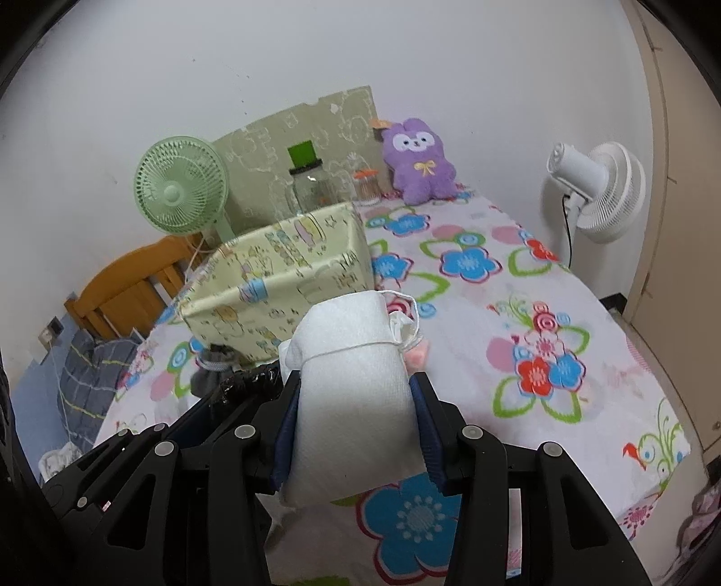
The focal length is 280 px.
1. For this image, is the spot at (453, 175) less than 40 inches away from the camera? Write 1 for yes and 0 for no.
1
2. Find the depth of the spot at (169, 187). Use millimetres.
398 millimetres.
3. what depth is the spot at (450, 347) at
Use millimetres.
245 millimetres.
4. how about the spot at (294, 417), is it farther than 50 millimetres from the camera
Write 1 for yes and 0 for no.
1
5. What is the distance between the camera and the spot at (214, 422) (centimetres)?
12.5 centimetres.
